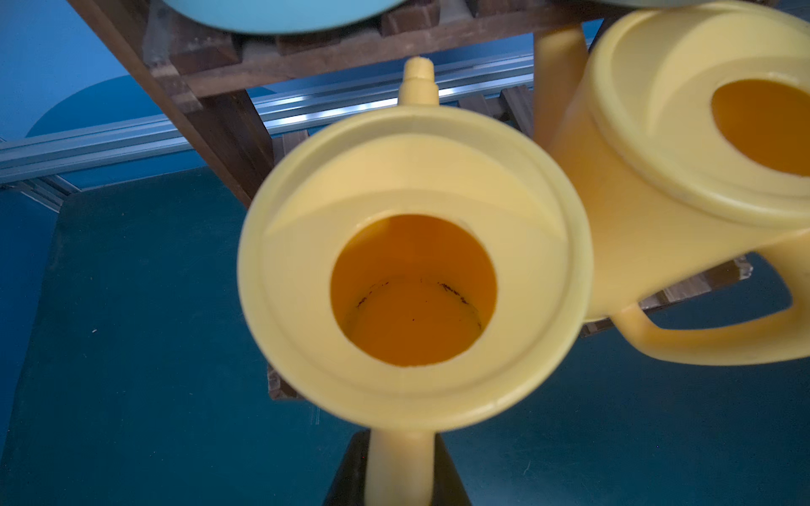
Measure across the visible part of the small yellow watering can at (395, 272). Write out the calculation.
Physical size ≈ 7.6 cm
Opposite edges: (279, 163), (526, 394)
Apparent size = √((526 - 279)² + (394 - 163)²) = 338 px
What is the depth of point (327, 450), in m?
0.29
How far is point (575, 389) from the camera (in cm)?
30.7
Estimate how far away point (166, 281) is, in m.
0.36
